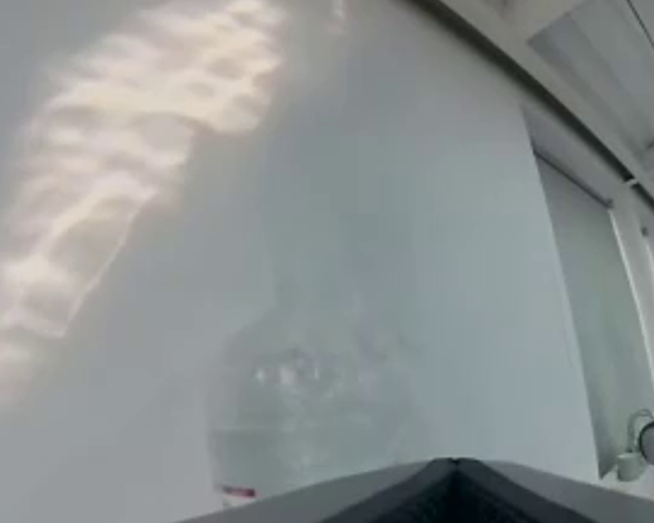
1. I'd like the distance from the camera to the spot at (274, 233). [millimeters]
Approx. 743 mm
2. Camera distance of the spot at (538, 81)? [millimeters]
Approx. 1622 mm
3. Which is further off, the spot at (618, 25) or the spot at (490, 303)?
The spot at (618, 25)
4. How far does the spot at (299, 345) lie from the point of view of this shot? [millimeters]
Approx. 678 mm
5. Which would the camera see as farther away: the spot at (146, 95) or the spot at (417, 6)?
The spot at (417, 6)
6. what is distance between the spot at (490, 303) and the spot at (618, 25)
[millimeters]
Approx. 1796 mm
